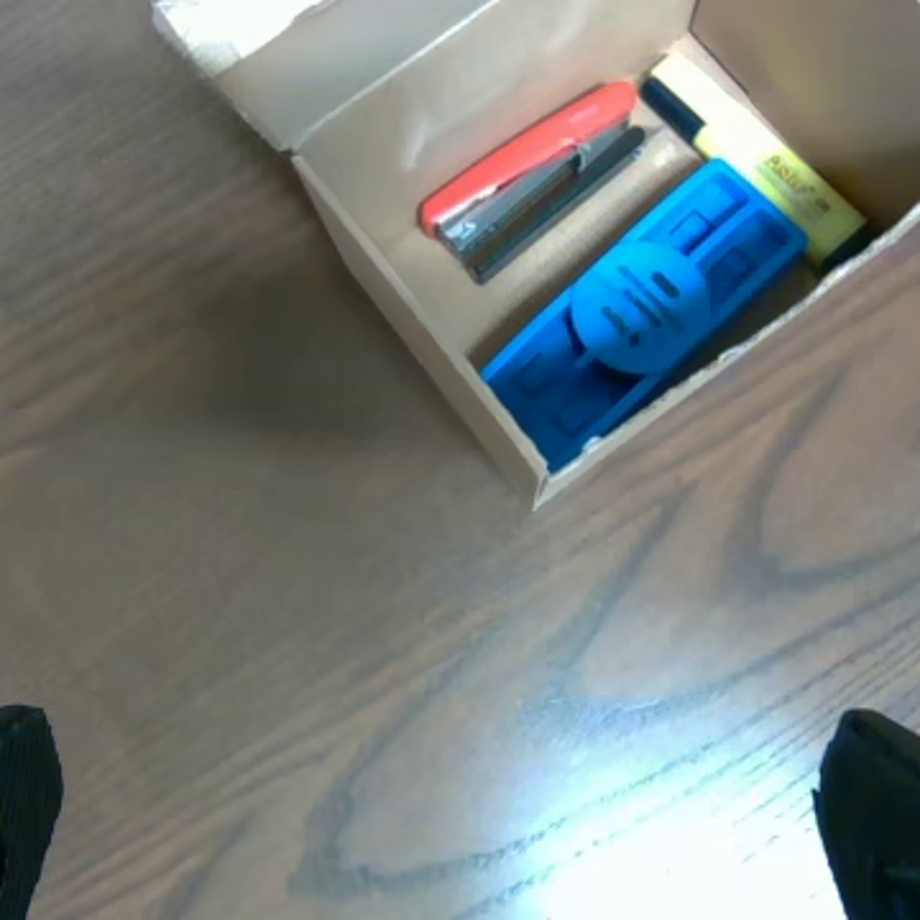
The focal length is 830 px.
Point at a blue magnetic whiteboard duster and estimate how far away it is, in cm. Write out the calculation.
Location: (591, 359)
Edge pixels: (596, 264), (685, 359)
Span in pixels = √((685 - 596)² + (359 - 264)²) = 130 px
Physical span ≈ 5.1 cm
Distance = focal length × physical span / span in pixels = 830 × 5.1 / 130 = 32.6 cm
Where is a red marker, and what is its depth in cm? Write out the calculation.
Location: (604, 106)
Edge pixels: (420, 219), (634, 90)
Span in pixels = √((634 - 420)² + (219 - 90)²) = 250 px
Physical span ≈ 10.6 cm
Distance = focal length × physical span / span in pixels = 830 × 10.6 / 250 = 35.2 cm
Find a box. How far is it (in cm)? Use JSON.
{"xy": [382, 88], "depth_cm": 26.3}
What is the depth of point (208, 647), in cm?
34.3
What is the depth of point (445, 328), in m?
0.35
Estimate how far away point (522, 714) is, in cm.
32.8
